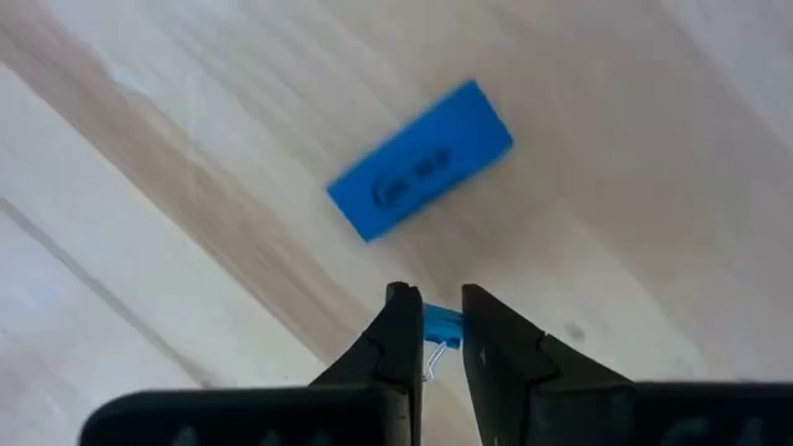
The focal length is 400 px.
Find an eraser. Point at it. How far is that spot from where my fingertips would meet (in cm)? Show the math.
Where the fingertips would meet: at (436, 297), depth ≈ 11.0 cm
Eraser: at (455, 138), depth ≈ 10.6 cm
Ahead = object depth - fingertip depth = 10.6 - 11.0 = -0.4 cm
Right of the fingertips ≈ 0.5 cm
Down from the fingertips ≈ -4.3 cm
Distance = √(ahead² + right² + down²) = √((-0.4)² + 0.5² + (-4.3)²) = 4.3 cm
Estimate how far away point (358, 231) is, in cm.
11.8
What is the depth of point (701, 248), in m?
0.108
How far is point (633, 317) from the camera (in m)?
0.117
